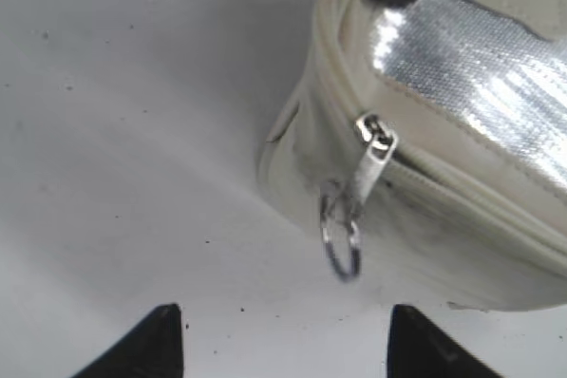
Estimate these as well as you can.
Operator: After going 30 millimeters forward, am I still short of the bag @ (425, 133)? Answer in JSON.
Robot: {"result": false}
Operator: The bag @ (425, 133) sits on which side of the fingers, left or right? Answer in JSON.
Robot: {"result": "right"}
